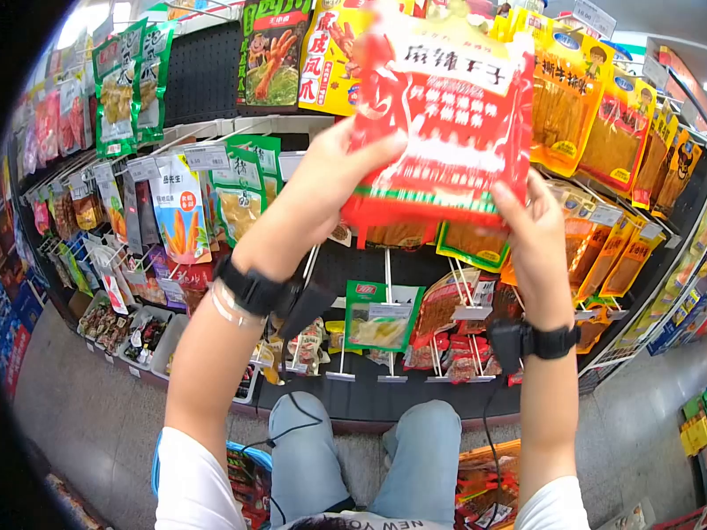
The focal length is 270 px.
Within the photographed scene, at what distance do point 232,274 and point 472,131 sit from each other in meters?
0.234

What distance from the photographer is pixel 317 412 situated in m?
0.591

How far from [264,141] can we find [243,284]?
0.387 meters

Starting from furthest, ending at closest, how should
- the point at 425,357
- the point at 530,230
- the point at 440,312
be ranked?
1. the point at 425,357
2. the point at 440,312
3. the point at 530,230

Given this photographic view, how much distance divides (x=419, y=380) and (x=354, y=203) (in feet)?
2.974

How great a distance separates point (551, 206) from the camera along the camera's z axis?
20.0cm

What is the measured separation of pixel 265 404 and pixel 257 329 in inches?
32.71

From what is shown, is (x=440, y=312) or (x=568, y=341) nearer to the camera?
(x=568, y=341)

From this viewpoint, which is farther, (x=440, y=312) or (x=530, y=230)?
(x=440, y=312)

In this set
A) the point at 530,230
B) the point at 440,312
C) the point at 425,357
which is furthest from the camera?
the point at 425,357

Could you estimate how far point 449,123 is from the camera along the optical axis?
20.0 cm

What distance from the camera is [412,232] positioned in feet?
1.957

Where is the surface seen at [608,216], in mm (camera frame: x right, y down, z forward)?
(451, -91, 325)

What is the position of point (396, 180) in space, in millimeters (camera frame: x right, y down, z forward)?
(34, -69, 214)

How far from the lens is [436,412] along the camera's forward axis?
20.99 inches

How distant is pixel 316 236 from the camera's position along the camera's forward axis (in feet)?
0.727

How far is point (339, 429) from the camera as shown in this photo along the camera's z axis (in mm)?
929

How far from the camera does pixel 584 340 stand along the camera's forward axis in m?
0.633

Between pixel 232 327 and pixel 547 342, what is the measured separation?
0.970 feet

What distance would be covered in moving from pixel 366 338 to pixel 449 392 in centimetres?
48.8

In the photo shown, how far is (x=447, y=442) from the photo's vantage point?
465mm

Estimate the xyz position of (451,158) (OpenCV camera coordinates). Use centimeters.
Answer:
(8.0, -9.1, 20.7)
